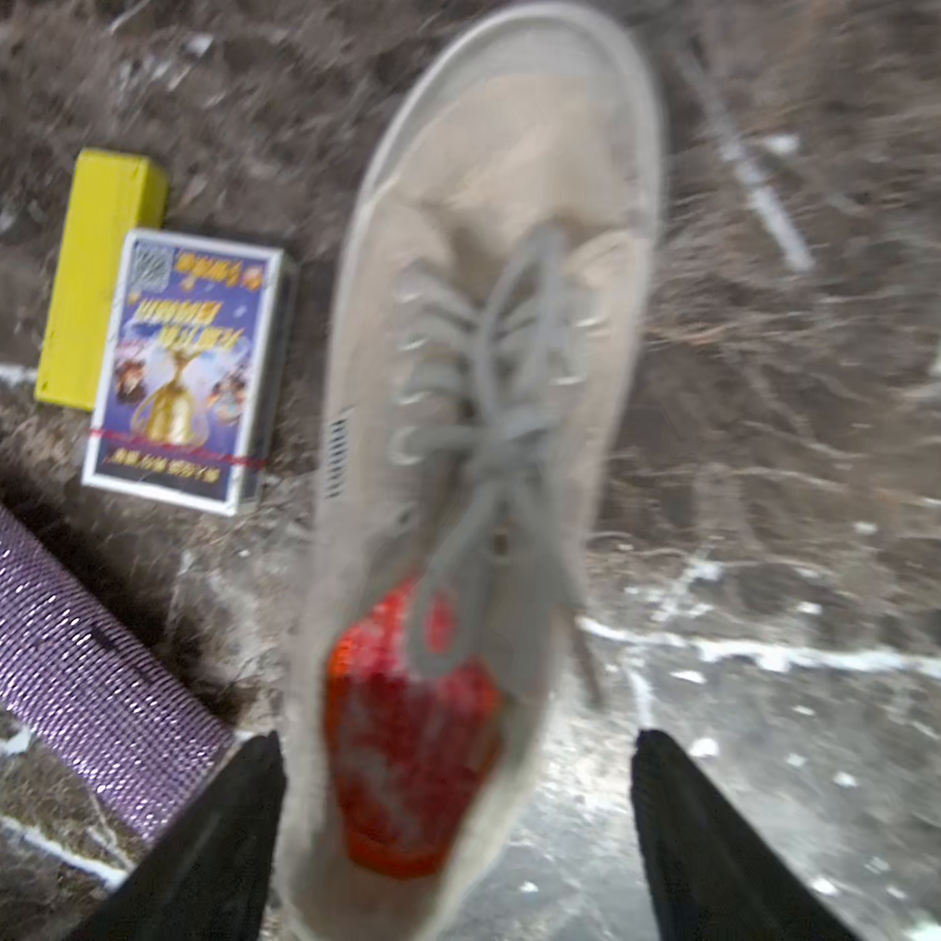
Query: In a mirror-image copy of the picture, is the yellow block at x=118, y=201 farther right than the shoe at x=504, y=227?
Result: yes
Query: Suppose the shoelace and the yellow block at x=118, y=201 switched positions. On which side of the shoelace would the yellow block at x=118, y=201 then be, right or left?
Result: right
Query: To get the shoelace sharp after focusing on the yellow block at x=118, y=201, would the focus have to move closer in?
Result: yes
